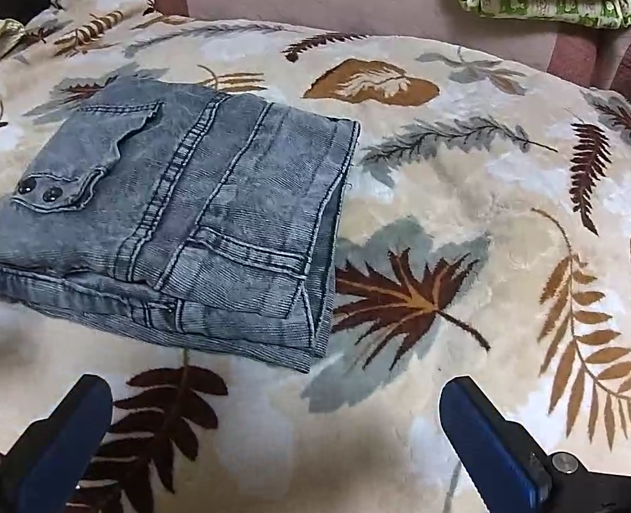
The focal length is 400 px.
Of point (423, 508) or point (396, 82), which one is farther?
point (396, 82)

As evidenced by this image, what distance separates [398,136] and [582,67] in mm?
451

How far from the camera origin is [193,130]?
25.2 centimetres

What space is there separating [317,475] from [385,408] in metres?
0.049

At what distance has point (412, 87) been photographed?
406mm

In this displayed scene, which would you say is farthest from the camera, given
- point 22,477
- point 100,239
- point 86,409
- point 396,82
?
point 396,82

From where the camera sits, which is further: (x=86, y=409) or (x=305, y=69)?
(x=305, y=69)

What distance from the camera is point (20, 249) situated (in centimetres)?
17.6

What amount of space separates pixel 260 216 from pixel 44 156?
16.8 cm

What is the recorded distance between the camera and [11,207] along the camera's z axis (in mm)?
198

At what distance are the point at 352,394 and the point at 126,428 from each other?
0.384 ft

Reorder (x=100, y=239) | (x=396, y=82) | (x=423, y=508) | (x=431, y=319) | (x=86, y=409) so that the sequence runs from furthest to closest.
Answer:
(x=396, y=82) → (x=431, y=319) → (x=100, y=239) → (x=423, y=508) → (x=86, y=409)

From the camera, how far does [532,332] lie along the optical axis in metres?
0.211

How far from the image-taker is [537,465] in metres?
0.068

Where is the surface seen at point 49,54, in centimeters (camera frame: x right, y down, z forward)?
(-36.5, -29.0, 41.1)

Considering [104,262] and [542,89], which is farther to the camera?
[542,89]

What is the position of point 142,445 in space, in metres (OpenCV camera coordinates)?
(-0.083, 0.093, 0.165)

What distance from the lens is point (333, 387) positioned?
0.642ft

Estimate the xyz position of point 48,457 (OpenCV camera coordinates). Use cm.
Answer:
(-5.6, 4.4, 6.3)

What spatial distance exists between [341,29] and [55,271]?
546 mm

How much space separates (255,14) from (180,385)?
1.921ft

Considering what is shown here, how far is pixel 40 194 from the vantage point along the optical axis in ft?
0.674

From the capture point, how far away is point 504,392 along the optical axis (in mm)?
191
